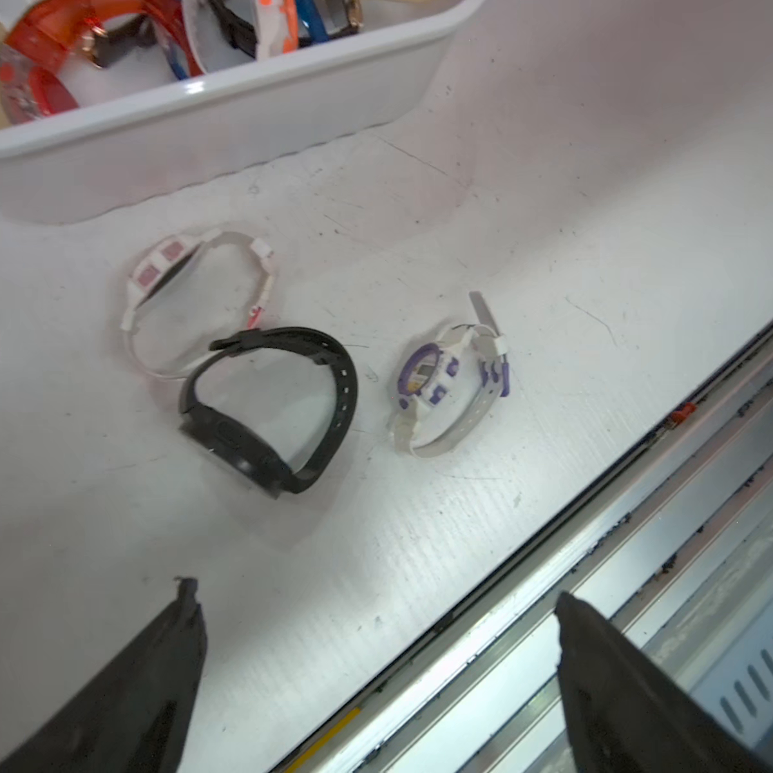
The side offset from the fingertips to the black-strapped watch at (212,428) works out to 5.4 cm to the left.
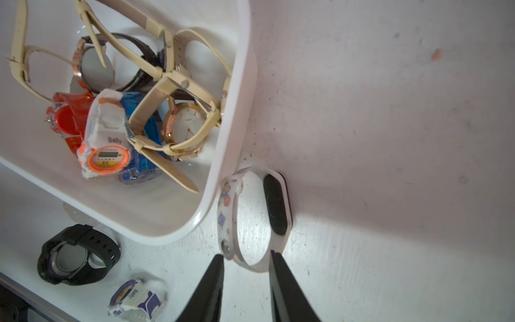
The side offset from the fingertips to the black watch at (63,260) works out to 21.2 cm to the left.
